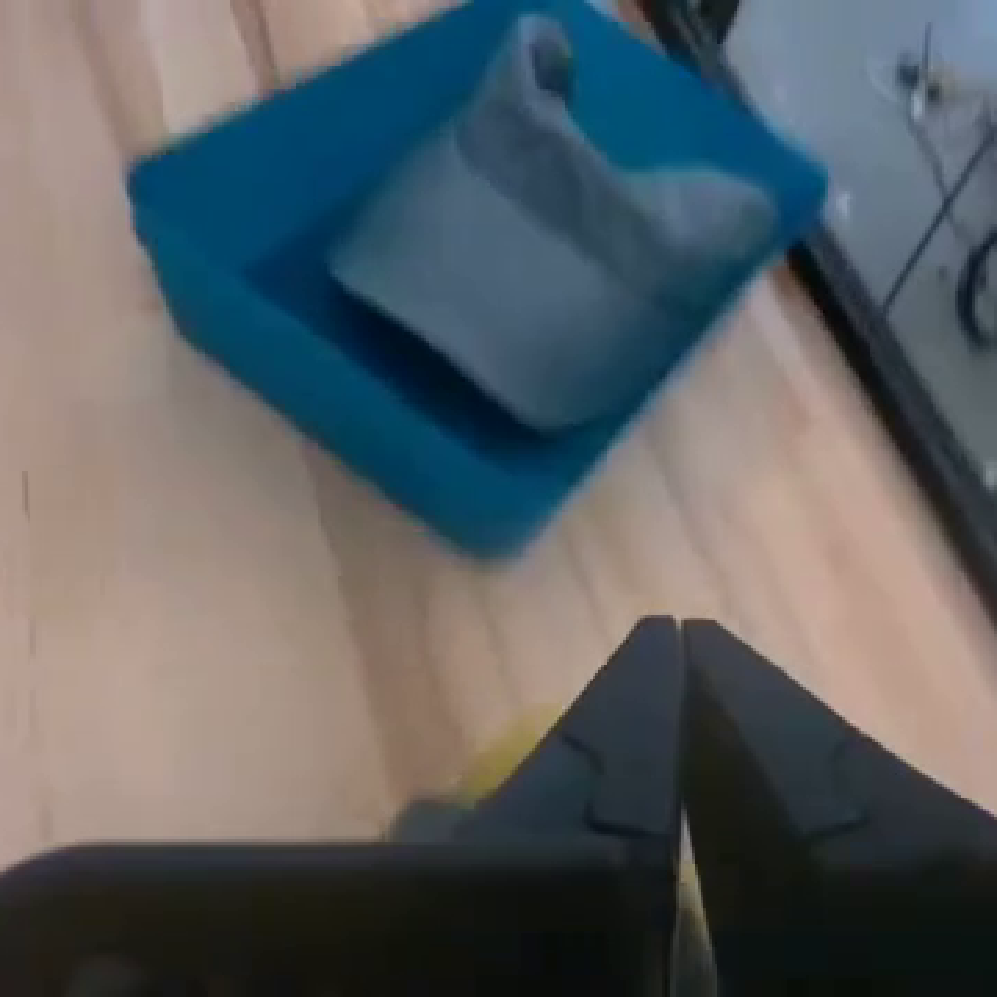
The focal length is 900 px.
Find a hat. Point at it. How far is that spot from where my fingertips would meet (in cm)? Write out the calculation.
Where the fingertips would meet: pixel (685, 657), depth: about 10.9 cm
Hat: pixel (555, 261), depth: about 36.8 cm
Forward = object depth - fingertip depth = 36.8 - 10.9 = 25.9 cm
Right of the fingertips: about -2.8 cm
Down from the fingertips: about -11.8 cm
Straight-line distance = sqrt(forward^2 + right^2 + down^2) = sqrt(25.9^2 + (-2.8)^2 + (-11.8)^2) = 28.6 cm
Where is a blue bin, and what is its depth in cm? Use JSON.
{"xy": [247, 195], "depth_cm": 34.7}
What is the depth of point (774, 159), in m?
0.432
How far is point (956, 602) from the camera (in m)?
0.409
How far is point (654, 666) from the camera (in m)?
0.089
